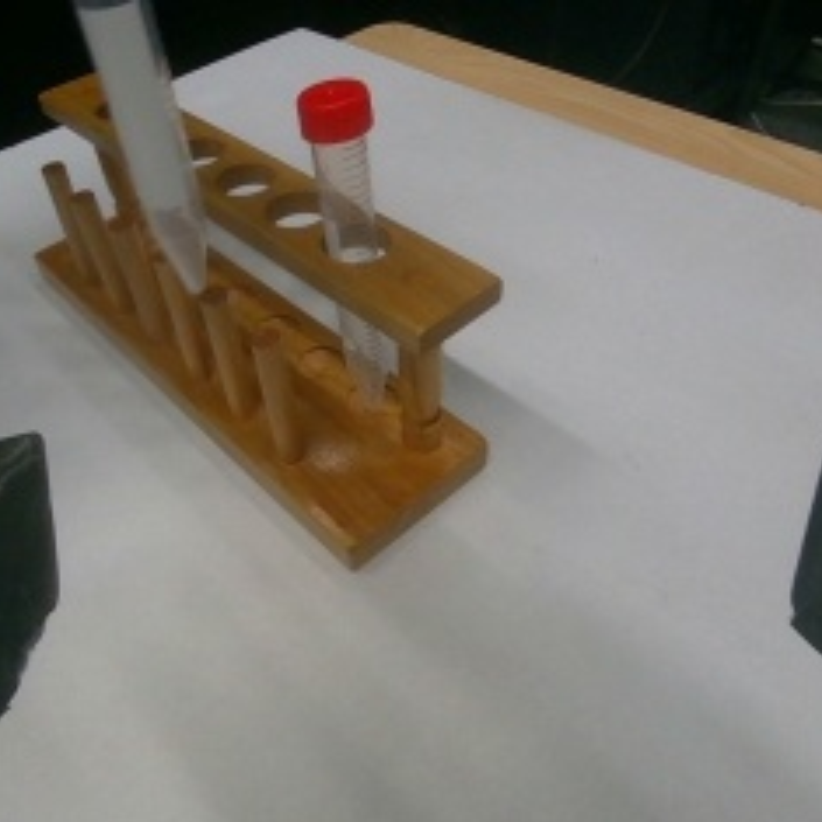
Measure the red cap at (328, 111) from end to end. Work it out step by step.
Real size ~ 1.8 cm
Edges: (303, 116), (368, 105)
Apparent size = sqrt((368 - 303)**2 + (116 - 105)**2) = 66 px
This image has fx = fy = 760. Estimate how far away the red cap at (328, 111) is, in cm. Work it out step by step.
Depth = focal length * real size / apparent size = 760 * 1.8 / 66 = 20.7 cm
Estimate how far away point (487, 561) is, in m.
0.26
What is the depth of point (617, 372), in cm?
31.4
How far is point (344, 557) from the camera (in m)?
0.26
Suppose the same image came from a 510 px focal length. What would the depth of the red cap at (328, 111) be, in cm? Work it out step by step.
Depth = focal length * real size / apparent size = 510 * 1.8 / 66 = 13.9 cm
